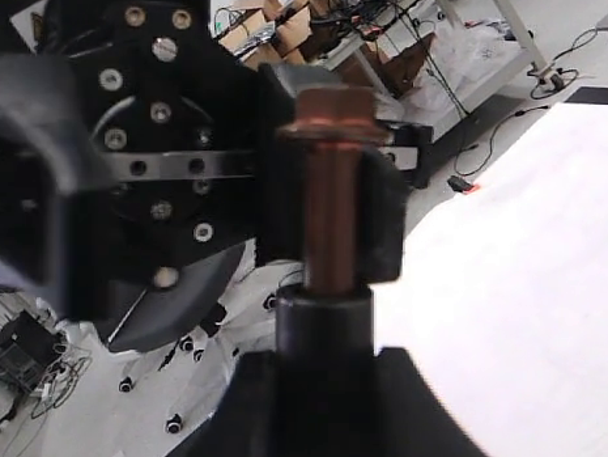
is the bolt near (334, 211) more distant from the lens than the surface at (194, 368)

no

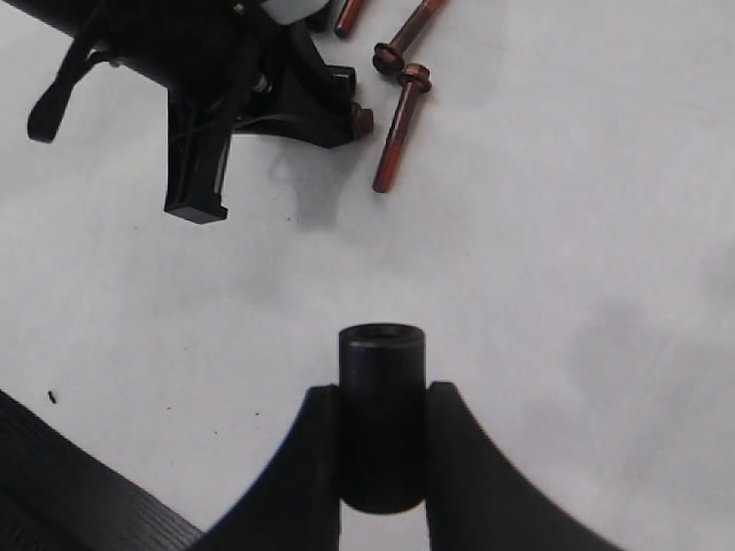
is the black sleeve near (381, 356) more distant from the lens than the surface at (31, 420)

no

